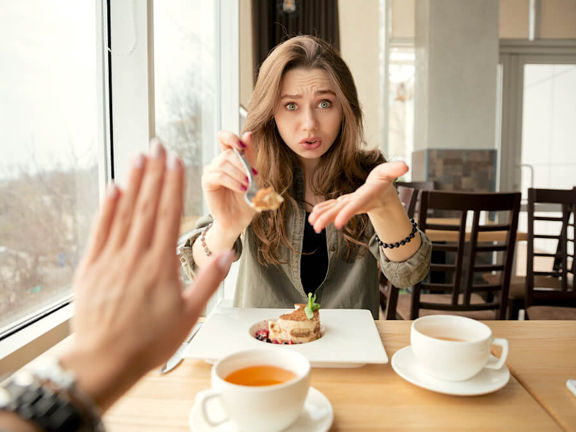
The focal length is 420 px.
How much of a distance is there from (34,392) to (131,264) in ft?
0.38

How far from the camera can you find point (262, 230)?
53.8 inches

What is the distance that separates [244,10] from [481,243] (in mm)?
2858

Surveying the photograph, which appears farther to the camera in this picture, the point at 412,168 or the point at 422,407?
the point at 412,168

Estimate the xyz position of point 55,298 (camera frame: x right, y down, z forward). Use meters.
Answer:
(-0.63, 0.22, 1.14)

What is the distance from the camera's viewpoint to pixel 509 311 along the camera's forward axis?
2.54 meters

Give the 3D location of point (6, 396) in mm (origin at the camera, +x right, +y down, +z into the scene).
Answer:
(-206, 132, 310)

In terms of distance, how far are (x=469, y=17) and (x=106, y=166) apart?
389 cm

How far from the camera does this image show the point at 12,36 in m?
0.95

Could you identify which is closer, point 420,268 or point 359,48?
point 420,268

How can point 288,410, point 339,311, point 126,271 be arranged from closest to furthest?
1. point 126,271
2. point 288,410
3. point 339,311

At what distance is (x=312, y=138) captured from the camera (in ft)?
3.96

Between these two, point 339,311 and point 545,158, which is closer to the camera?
point 339,311

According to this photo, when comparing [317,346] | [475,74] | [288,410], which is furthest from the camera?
[475,74]

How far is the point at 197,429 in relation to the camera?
0.53 meters

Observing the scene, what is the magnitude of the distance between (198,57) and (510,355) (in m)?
2.38

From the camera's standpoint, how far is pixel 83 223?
129 cm

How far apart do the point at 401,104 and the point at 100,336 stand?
188 inches

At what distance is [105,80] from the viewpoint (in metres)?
1.35

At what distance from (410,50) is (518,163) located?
174cm

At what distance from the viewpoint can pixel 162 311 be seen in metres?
0.35

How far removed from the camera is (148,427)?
0.56 m

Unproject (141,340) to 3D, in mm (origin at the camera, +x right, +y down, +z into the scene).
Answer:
(-120, 102, 345)
